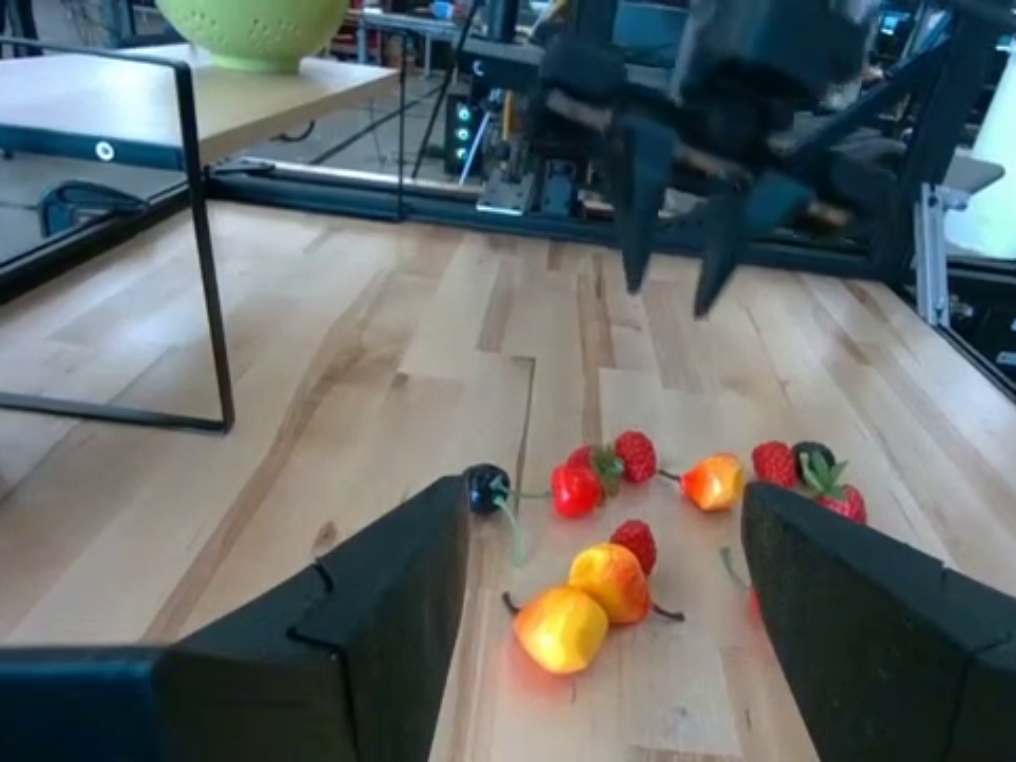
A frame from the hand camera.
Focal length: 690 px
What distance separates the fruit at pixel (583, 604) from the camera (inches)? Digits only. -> 10
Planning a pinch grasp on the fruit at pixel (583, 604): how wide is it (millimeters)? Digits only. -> 31
